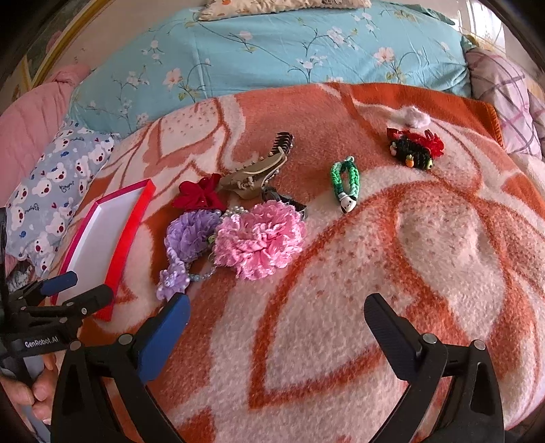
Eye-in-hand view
**Question:** Work out how far point (414,252) is from the camera's viewpoint.
**Answer:** 17.3 centimeters

**Question:** Which object lies further away from the lens, point (293,237) or point (358,176)?
**Answer:** point (358,176)

**Question:** Going by depth from the camera, is point (250,388) the nearer one relative to point (379,96)? Answer yes or no.
**Answer:** yes

**Question:** Tell me the distance from the camera to point (217,363).
**Answer:** 15.0 centimeters

**Question:** Tell me the distance from the camera to point (311,329).
**Answer:** 15.2 centimeters

**Question:** Not the pixel distance, the real one: how far is point (414,252) from point (217,363)?
**Answer:** 20.8 centimeters

